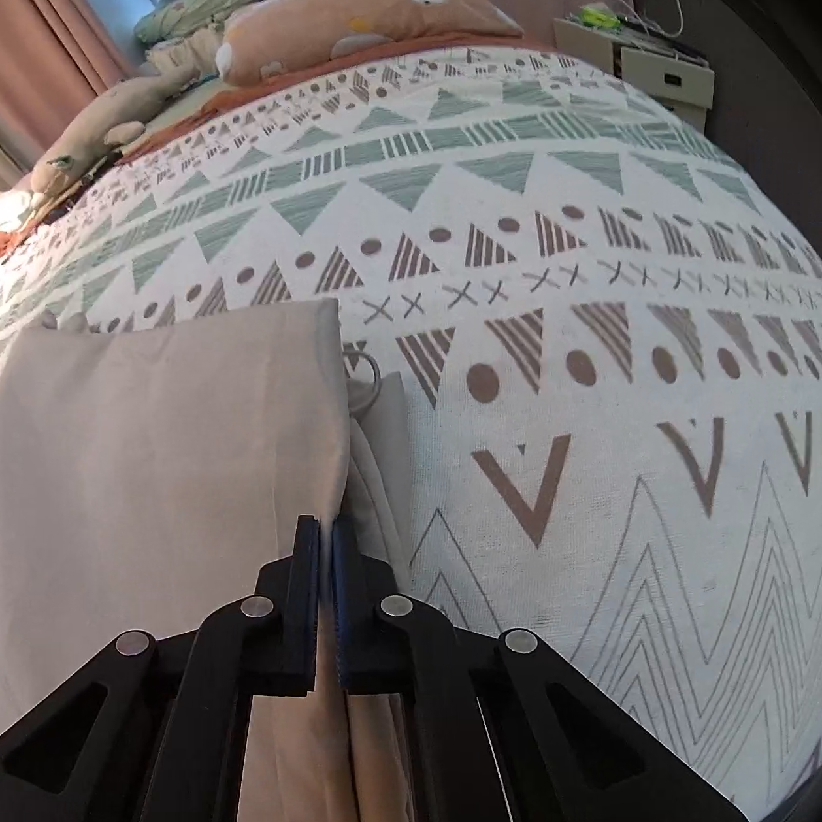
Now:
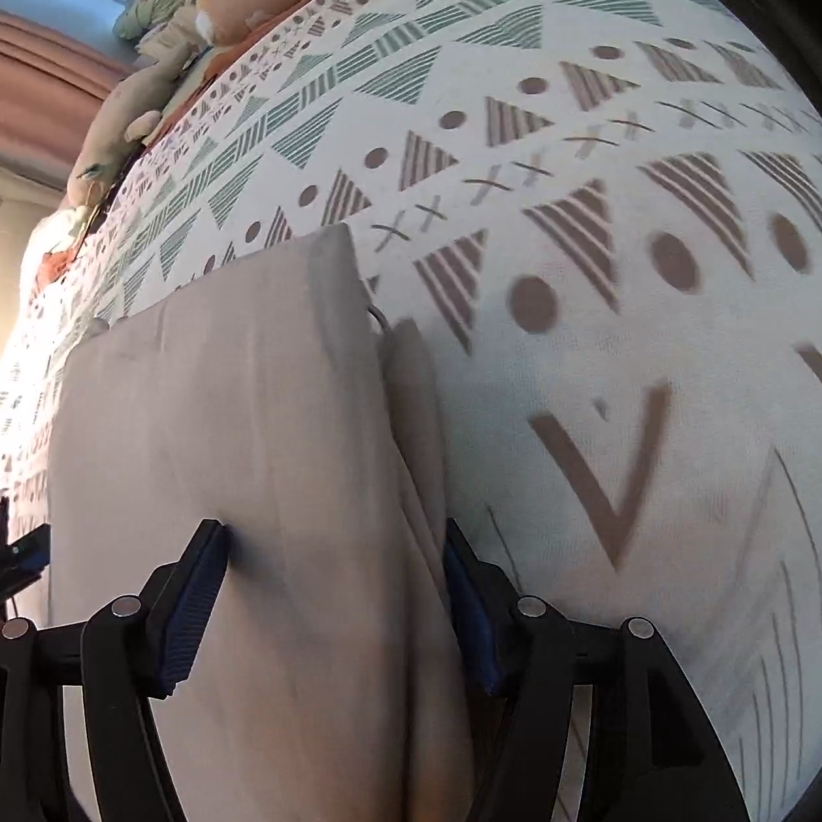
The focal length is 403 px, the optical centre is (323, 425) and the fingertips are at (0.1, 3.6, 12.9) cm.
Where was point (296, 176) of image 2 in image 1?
[294, 239]
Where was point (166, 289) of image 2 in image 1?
[138, 302]
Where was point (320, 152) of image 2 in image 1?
[319, 225]
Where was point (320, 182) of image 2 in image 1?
[317, 252]
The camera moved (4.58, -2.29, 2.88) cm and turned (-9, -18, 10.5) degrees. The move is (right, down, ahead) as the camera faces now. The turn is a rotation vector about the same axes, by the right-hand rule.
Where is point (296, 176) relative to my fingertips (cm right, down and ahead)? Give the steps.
In image 1: (294, 239)
Lens distortion: large, but it has little effect on this depth
Without the rotation = (294, 239) rotated by (9, 18, -10.5) degrees = (381, 149)
Disparity in x = 381 - 296 = 85 px
Pixels from centre = 381 - 323 = 58 px
Depth = (focal length × move right - pixels from centre × move ahead) / disparity = (403 × 4.58 - 58 × 2.88) / 85 = (1845.74 - 167.04) / 85 = 1678.7 / 85 = 19.7 cm
Right of the camera ≈ -1.6 cm
Down from the camera ≈ -14.1 cm
Offset = (right, down, depth) - fingertips = (-1.6, -14.1, 19.7) - (0.1, 3.6, 12.9) = (-1.7, -17.7, 6.8) cm
Between the fingers? no
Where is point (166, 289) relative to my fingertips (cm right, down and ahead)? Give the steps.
In image 1: (138, 302)
Lens distortion: too large to triangulate
Depth ≈ 28.0 cm
Right of the camera ≈ -12.1 cm
Down from the camera ≈ -10.5 cm
Offset = (right, down, depth) - fingertips = (-12.1, -10.5, 28.0) - (0.1, 3.6, 12.9) = (-12.2, -14.1, 15.1) cm
Between the fingers? no
